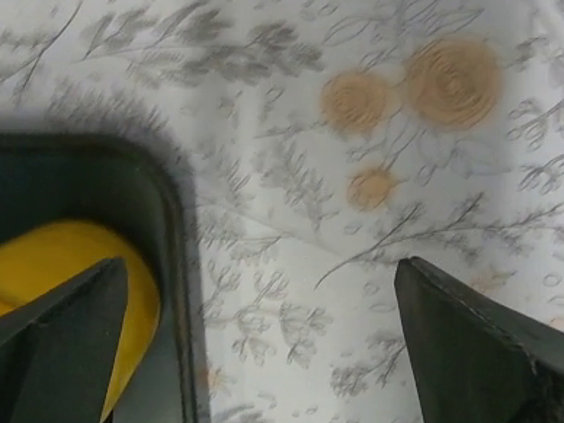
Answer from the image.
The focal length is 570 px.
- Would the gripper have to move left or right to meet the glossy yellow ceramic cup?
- Left.
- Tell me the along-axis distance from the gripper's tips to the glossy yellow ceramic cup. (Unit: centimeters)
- 3.7 cm.
